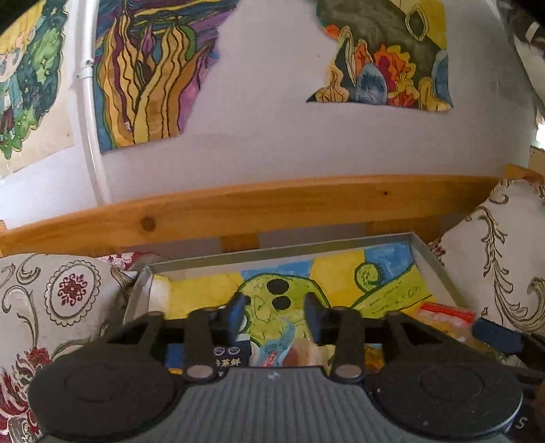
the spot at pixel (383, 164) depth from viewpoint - 337mm
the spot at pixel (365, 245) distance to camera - 309mm
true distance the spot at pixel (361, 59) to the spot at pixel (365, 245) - 254mm
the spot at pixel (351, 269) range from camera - 297mm
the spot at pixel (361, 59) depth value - 263mm
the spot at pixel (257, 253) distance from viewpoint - 301mm
